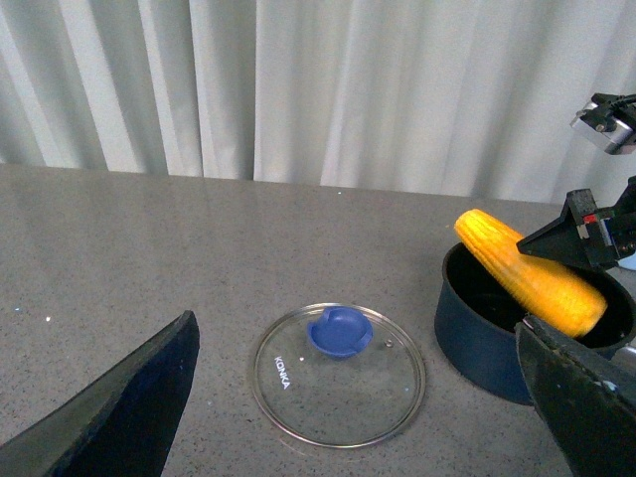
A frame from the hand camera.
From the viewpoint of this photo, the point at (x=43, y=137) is 75.5 cm away.
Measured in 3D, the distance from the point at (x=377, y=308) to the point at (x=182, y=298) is 23.4 cm.
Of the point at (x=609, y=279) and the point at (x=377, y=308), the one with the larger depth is the point at (x=377, y=308).
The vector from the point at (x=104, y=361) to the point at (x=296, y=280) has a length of 23.1 cm.
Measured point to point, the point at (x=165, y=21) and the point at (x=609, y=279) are 67.5 cm apart.
